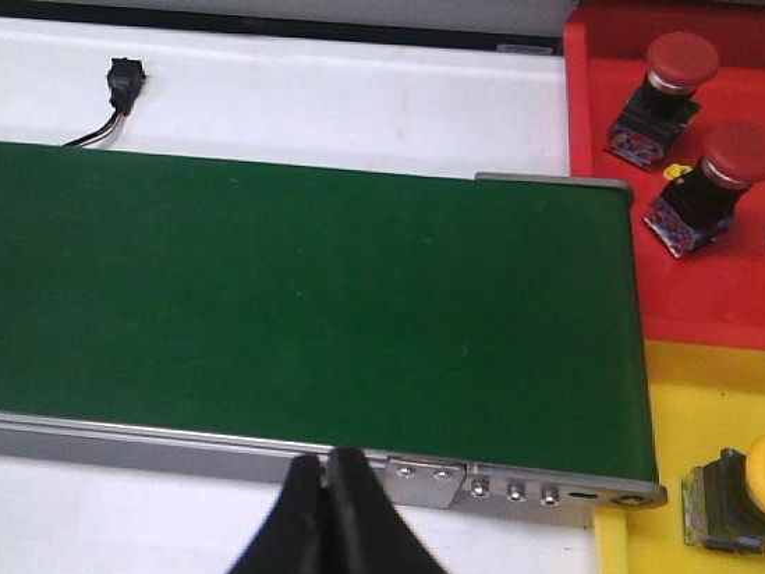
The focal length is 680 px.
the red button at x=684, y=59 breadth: 3.8 cm
